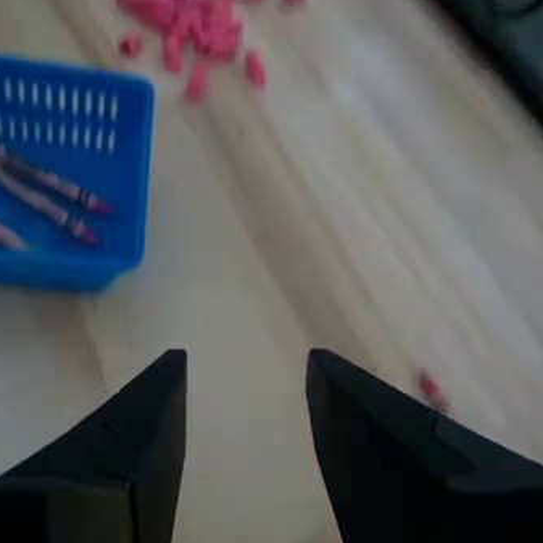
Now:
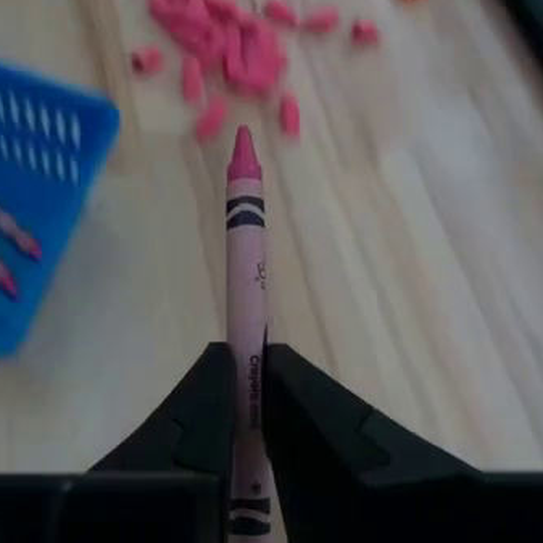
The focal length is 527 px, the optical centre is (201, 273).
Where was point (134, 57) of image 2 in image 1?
[121, 42]
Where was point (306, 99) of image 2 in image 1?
[263, 53]
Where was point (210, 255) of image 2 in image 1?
[228, 188]
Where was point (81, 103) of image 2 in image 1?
[121, 85]
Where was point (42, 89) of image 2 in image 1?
[89, 79]
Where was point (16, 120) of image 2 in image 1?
[63, 108]
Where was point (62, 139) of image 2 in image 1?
[100, 117]
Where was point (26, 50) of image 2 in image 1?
[30, 53]
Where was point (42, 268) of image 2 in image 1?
[139, 205]
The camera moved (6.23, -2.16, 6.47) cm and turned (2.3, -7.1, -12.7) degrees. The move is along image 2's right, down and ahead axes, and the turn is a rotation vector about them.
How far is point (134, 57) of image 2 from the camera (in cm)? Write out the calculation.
In image 1: (121, 42)
Lens distortion: small
With the camera's turn undone = (121, 42) rotated by (-2.3, 7.1, 12.7) degrees = (236, 63)
Parallax in x = 236 - 134 = 102 px
Pixels from centre = 236 - 201 = 35 px
Depth = (focal length * move right - pixels from centre * move ahead) / parallax = (527 * 6.23 - 35 * 6.47) / 102 = (3283.21 - 226.45) / 102 = 3056.76 / 102 = 30.0 cm
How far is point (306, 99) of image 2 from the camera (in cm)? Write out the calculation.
In image 1: (263, 53)
Lens distortion: small
With the camera's turn undone = (263, 53) rotated by (-2.3, 7.1, 12.7) degrees = (374, 98)
Parallax in x = 374 - 306 = 68 px
Pixels from centre = 374 - 201 = 173 px
Depth = (focal length * move right - pixels from centre * move ahead) / parallax = (527 * 6.23 - 173 * 6.47) / 68 = (3283.21 - 1119.31) / 68 = 2163.9 / 68 = 31.8 cm
